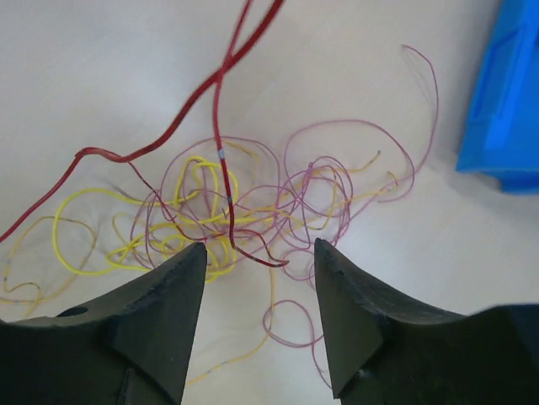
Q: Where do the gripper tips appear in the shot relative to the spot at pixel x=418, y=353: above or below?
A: Above
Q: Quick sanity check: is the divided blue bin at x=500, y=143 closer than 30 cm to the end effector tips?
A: Yes
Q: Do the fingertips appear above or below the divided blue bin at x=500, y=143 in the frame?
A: Below
